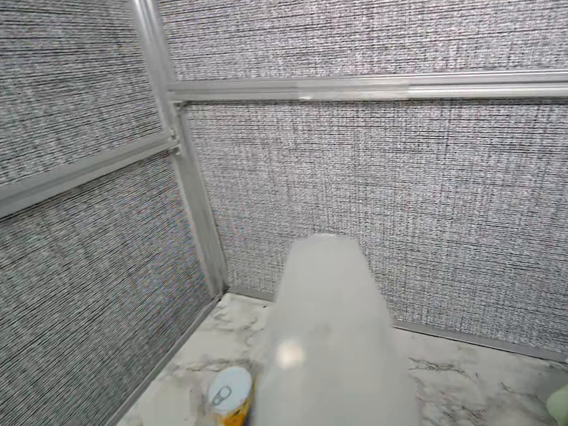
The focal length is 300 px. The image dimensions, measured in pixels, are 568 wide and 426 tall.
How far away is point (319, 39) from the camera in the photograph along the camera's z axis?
49.4cm

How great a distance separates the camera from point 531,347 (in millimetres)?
513

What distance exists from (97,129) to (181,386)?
0.452m

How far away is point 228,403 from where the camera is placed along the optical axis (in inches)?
19.45

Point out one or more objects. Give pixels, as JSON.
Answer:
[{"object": "white nozzle", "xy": [332, 353]}]

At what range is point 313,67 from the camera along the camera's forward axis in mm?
517

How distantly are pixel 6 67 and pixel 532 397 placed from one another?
2.961 feet

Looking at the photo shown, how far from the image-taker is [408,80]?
1.451 feet

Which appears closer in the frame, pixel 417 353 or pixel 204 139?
pixel 417 353

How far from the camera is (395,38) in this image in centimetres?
43.8

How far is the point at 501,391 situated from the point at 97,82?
0.837 metres

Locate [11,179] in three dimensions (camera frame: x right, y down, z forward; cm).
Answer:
(-35.9, -4.1, 47.3)

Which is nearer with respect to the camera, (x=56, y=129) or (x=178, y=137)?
(x=56, y=129)

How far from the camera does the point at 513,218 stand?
456 millimetres

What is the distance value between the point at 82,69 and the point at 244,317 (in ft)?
1.735

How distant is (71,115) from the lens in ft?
1.741

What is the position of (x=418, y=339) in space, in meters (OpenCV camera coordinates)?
(0.278, 0.244, 0.585)
